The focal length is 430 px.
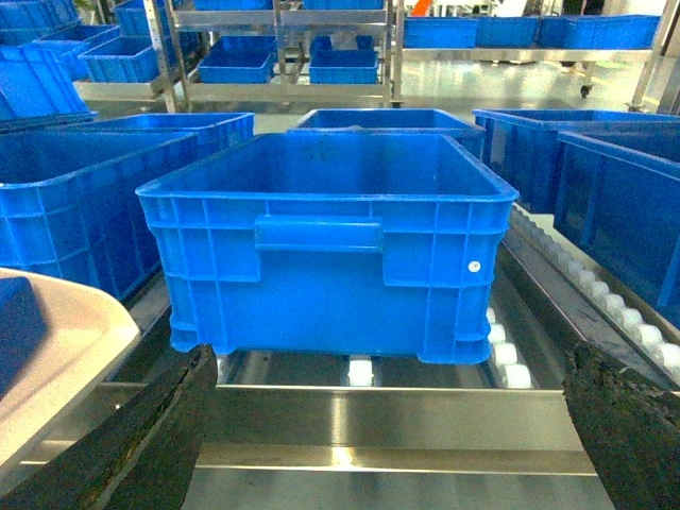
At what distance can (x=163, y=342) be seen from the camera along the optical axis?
0.439 m

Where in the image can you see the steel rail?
(351,456)

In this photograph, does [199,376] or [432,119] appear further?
[432,119]

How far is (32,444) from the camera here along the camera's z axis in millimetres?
220

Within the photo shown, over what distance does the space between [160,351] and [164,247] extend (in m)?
0.122

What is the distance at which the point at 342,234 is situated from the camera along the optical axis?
335mm

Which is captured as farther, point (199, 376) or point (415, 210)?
point (415, 210)

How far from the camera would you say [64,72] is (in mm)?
1094

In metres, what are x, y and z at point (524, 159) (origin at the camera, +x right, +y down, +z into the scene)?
(0.355, -0.204, 0.846)

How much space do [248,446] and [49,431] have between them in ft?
0.591

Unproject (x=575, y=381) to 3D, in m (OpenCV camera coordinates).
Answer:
(0.051, 0.027, 0.095)

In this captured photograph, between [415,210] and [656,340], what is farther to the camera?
[656,340]

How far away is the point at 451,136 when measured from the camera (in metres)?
0.697

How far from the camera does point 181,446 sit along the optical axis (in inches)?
3.28

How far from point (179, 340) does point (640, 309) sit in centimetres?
57.6

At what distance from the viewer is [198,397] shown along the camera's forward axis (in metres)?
0.089

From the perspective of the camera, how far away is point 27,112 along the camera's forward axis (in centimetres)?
95.0

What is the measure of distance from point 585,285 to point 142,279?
1.946 feet
